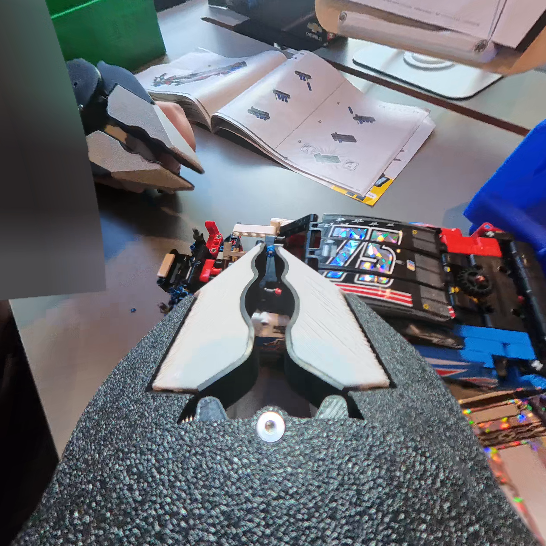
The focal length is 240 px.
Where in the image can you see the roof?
[358,253]

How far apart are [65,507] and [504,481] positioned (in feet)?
0.752

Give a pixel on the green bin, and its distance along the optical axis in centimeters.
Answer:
[104,27], 42.7 centimeters

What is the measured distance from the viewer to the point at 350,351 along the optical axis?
73 mm

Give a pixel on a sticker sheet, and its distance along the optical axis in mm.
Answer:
(513, 421), 164 mm

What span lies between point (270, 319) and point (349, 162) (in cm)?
24.6

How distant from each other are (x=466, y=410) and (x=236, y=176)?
32.3cm

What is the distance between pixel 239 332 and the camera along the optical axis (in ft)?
0.261

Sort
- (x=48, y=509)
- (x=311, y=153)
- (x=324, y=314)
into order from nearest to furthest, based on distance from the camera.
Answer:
(x=48, y=509) → (x=324, y=314) → (x=311, y=153)

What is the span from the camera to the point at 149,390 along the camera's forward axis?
62 mm

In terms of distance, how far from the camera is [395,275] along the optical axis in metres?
0.152

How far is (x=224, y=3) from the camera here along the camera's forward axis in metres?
0.627

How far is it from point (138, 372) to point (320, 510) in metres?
0.053

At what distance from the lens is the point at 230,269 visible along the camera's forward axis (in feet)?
0.365

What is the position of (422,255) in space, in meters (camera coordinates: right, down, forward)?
(0.101, -0.012, 0.163)

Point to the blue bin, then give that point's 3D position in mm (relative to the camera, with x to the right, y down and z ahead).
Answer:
[528,188], at (234, -77, 220)

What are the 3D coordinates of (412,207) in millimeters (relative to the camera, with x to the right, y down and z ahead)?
(154, -73, 265)

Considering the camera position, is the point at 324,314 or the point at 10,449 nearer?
the point at 324,314

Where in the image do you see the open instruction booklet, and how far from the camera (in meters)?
[296,111], 0.342 meters

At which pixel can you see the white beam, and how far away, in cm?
[253, 228], 20.9 cm

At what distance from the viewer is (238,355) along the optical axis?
0.071 meters

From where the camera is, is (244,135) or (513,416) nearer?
(513,416)

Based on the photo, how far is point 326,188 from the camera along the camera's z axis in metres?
0.290
